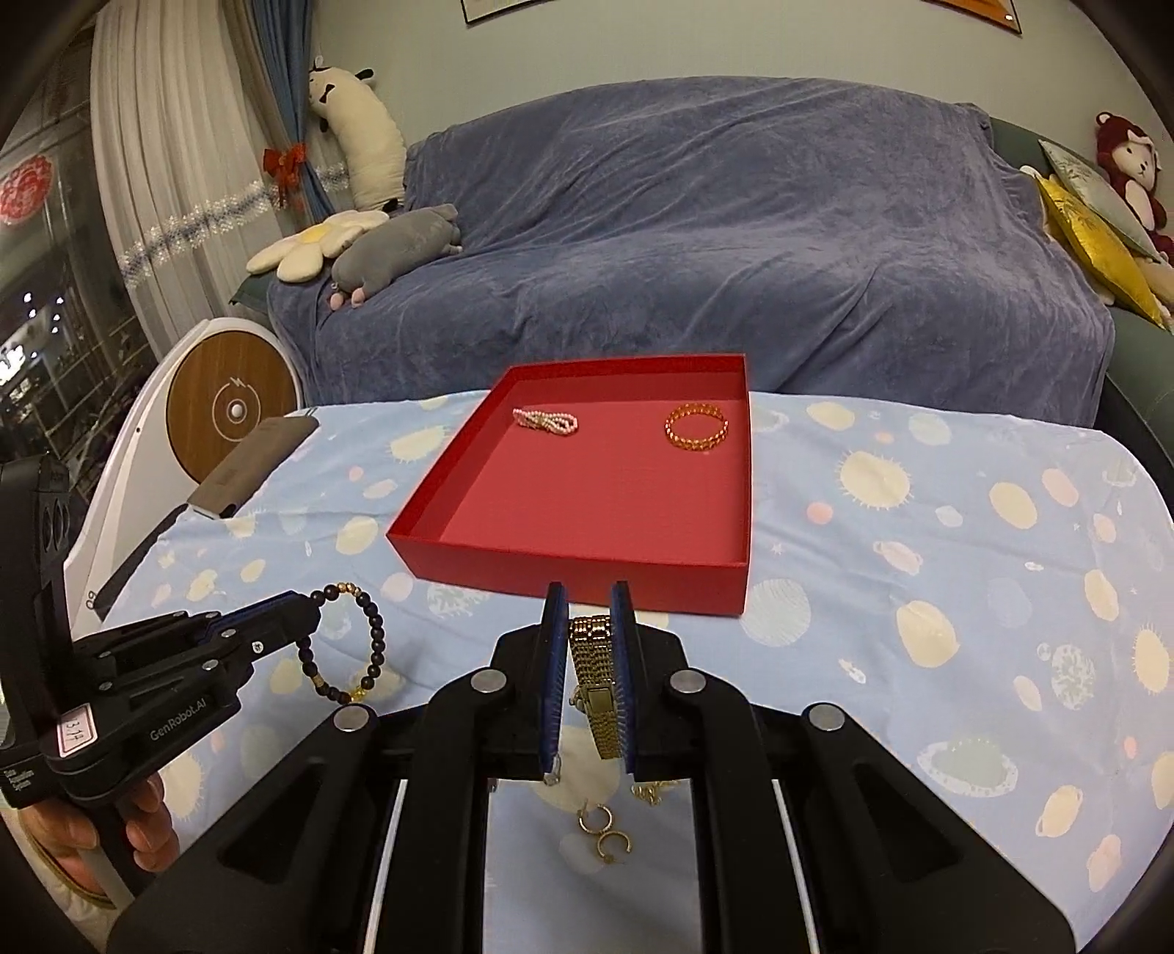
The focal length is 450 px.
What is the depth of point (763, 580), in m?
0.269
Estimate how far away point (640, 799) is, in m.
0.182
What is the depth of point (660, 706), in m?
0.073
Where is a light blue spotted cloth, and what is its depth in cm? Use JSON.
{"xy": [963, 581], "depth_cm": 22.1}
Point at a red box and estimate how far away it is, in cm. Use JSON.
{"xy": [515, 508], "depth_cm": 36.8}
